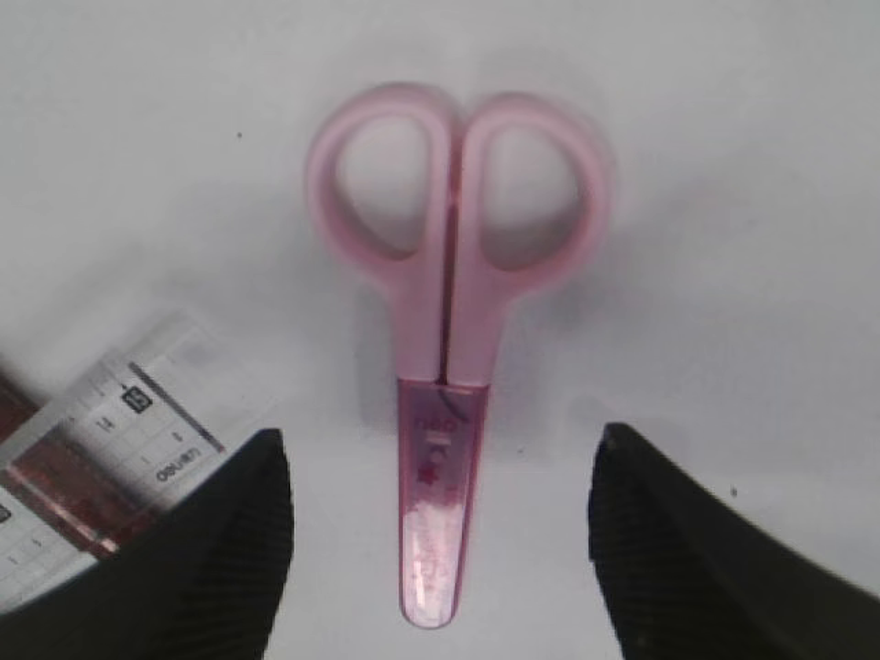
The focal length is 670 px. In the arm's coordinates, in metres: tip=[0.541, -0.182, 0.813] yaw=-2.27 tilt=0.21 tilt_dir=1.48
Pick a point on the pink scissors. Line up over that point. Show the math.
Pink scissors: at (447, 294)
Going straight down, the gripper lands at: (448, 392)
Error right in the picture ≈ -0.001 m
Error up in the picture ≈ 0.019 m
Picture right, in the arm's axes = (cos(yaw), sin(yaw)) = (cos(-2.27), sin(-2.27)) = (-0.644, -0.765)
Picture up, in the arm's axes = (-sin(yaw), cos(yaw)) = (0.765, -0.644)
Move = error right × picture right + error up × picture up = -0.001 × (-0.644, -0.765) + 0.019 × (0.765, -0.644) = (0.015, -0.011) m
Target = tip + move = (0.541, -0.182) + (0.015, -0.011) = (0.556, -0.193) m
Distance to move = √(0.015² + (-0.011)²) = 0.019 m
Lined up before moving (within 0.02 m)? 0.019 < 0.02, so yes
